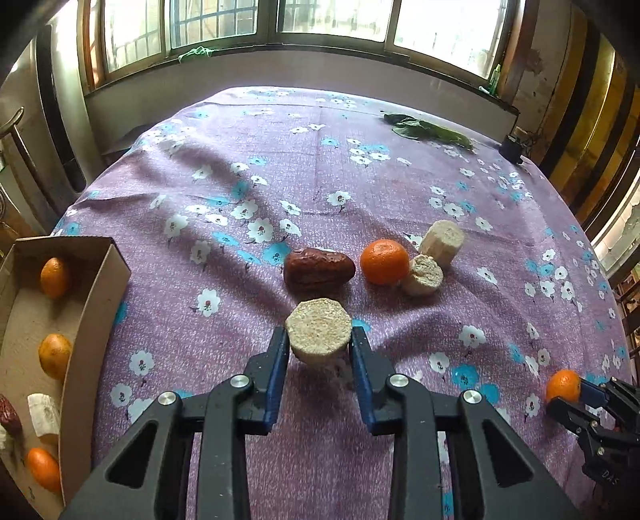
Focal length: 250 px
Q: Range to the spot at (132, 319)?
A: 14.2 cm.
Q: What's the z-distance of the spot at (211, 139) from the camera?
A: 30.7 cm.
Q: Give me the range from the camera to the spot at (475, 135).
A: 47.1 cm.
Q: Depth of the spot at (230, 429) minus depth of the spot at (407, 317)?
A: -9.5 cm.
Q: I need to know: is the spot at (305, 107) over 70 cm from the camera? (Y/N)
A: N.
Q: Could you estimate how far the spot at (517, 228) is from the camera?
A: 25.5 cm.
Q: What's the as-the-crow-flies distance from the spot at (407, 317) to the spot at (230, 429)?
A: 12.7 cm.
